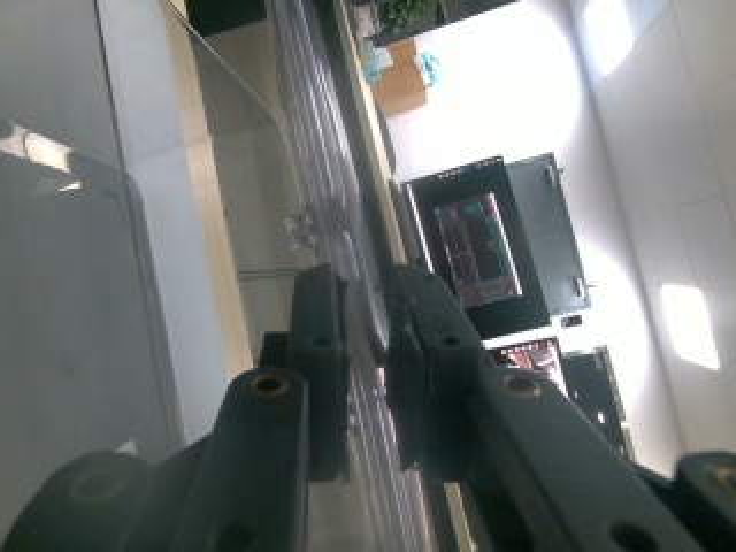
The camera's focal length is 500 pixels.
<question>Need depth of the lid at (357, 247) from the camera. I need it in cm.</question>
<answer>9.5 cm.</answer>
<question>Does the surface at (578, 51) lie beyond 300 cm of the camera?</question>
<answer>Yes.</answer>
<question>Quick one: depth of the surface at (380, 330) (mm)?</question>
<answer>94 mm.</answer>
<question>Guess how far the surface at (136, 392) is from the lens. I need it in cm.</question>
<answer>25.0 cm.</answer>
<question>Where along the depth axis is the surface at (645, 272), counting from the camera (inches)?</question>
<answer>161.0 in.</answer>
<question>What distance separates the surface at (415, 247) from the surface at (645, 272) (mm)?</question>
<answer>3036 mm.</answer>
